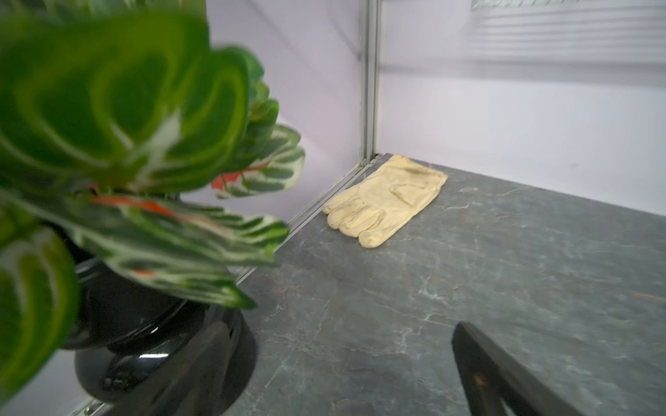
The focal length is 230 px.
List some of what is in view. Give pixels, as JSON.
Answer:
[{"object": "plant leaves", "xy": [108, 107]}, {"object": "black pot", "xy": [144, 324]}, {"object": "wire rack", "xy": [565, 39]}]

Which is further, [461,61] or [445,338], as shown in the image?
[461,61]

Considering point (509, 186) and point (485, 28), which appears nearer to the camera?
point (485, 28)

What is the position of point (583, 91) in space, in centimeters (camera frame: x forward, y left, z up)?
(36.6, -39.1, 16.8)

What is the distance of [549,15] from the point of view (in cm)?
35.1

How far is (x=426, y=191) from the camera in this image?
0.43m

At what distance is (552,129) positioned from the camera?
1.327 ft

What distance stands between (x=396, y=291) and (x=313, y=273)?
0.11 metres

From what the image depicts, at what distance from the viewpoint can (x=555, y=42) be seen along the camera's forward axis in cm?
36.1

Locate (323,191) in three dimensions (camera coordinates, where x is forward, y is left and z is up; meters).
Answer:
(0.510, 0.026, 0.028)

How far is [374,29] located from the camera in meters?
0.48

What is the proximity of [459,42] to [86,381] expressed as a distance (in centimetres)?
61.0

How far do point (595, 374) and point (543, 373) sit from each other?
0.146 ft

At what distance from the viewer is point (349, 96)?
0.51 meters

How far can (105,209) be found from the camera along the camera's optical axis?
0.06m

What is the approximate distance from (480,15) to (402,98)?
0.18 metres

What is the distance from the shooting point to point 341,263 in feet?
1.06

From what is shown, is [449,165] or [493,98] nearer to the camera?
[493,98]
